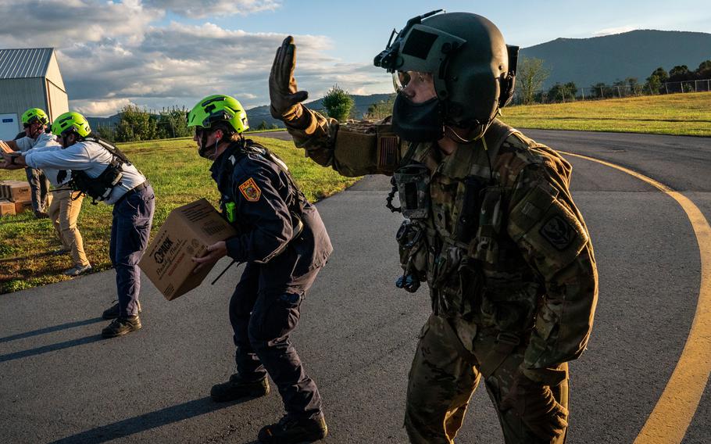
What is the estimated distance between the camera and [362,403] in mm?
3834

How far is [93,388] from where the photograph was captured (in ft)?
14.1

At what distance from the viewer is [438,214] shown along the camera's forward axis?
238cm

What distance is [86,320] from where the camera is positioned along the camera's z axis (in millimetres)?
5684

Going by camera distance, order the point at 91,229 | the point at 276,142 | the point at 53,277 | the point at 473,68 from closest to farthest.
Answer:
the point at 473,68, the point at 53,277, the point at 91,229, the point at 276,142

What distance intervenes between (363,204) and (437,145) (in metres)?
8.28

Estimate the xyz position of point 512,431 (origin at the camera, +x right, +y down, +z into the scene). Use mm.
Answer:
(606, 808, 2227)

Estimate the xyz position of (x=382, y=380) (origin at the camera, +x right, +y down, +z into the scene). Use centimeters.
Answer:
(19, 112, 411)

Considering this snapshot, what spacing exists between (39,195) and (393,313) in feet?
29.9

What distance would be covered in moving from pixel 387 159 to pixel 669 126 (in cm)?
2654

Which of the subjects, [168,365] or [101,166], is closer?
[168,365]

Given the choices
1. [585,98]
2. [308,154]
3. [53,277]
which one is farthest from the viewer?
[585,98]

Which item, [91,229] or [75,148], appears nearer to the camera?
[75,148]

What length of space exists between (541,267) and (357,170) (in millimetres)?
1013

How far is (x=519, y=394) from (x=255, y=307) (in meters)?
1.94

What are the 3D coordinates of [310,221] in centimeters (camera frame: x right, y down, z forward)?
(-29, 0, 378)

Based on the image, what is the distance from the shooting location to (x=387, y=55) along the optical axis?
2.36 m

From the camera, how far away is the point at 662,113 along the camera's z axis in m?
34.8

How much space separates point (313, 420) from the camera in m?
3.55

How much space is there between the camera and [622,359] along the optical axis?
13.7 feet

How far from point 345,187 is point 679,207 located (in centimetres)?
660

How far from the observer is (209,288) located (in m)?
6.43

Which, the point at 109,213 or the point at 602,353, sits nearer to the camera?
the point at 602,353
